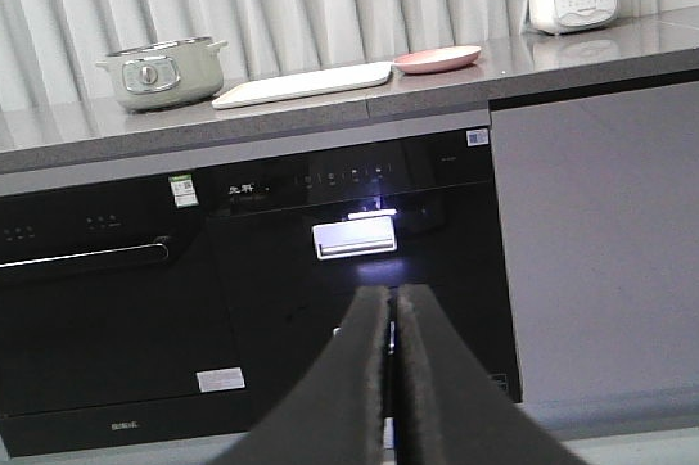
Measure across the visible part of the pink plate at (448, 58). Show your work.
Actual span ≈ 17.4 cm
Endpoints: (396, 66), (478, 54)
Span in pixels = √((478 - 396)² + (66 - 54)²) = 83 px
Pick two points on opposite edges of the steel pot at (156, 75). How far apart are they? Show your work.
Actual span ≈ 23.1 cm
Endpoints: (113, 83), (218, 64)
Span in pixels = √((218 - 113)² + (83 - 64)²) = 107 px
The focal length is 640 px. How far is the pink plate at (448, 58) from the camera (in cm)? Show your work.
Depth = focal length · actual span / span in pixels = 640 · 17.4 / 83 = 134.2 cm
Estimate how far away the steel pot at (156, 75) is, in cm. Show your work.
Depth = focal length · actual span / span in pixels = 640 · 23.1 / 107 = 138.2 cm
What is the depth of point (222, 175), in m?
1.269
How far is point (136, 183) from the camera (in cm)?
127.9
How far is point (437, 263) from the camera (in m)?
1.317
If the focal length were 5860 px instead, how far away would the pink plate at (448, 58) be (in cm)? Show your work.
Depth = focal length · actual span / span in pixels = 5860 · 17.4 / 83 = 1228.5 cm
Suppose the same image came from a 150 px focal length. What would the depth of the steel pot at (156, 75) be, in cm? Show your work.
Depth = focal length · actual span / span in pixels = 150 · 23.1 / 107 = 32.4 cm
